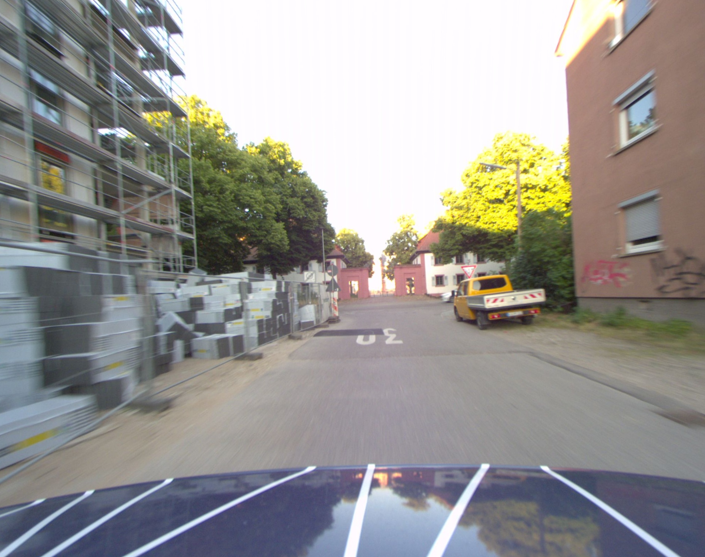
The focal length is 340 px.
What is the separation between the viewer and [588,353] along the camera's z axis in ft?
24.3

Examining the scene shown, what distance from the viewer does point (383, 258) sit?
4930cm

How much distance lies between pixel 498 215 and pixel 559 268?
23017mm

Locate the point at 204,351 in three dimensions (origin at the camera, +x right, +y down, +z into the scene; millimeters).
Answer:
(-3675, 1855, 8587)

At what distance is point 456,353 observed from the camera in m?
8.38

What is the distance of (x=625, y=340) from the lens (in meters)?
7.97

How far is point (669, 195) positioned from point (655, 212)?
0.60 m

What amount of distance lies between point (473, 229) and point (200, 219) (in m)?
24.1

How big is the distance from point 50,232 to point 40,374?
8.81 m

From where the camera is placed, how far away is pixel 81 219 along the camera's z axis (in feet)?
39.4

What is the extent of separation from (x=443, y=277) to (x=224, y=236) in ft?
105

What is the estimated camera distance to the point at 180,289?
560 inches

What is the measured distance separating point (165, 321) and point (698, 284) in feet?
40.9

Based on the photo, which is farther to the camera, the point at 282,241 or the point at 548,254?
the point at 282,241

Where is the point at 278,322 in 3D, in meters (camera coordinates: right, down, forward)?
(-2.49, 1.52, 11.52)

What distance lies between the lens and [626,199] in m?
8.43

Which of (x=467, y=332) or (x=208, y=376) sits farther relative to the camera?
(x=467, y=332)

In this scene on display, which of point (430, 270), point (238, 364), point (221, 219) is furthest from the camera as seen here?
point (430, 270)

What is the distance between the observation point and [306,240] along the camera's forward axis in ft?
126

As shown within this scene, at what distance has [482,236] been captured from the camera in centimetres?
3538

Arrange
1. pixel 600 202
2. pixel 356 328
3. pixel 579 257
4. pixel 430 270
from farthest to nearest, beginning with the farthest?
pixel 430 270 > pixel 356 328 > pixel 579 257 > pixel 600 202

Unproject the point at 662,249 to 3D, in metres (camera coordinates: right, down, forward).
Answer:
(7.28, -0.68, 7.53)
